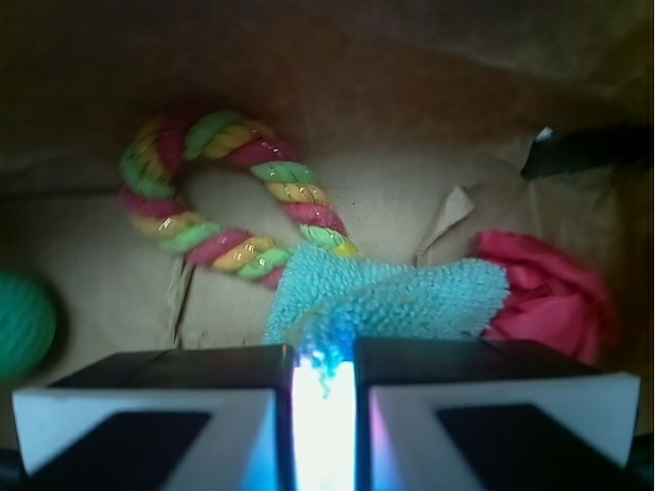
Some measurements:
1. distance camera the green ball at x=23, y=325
about 108 mm
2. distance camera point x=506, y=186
about 145 mm
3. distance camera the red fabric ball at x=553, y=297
about 93 mm
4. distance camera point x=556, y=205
about 135 mm
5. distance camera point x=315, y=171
about 144 mm
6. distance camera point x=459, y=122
about 131 mm
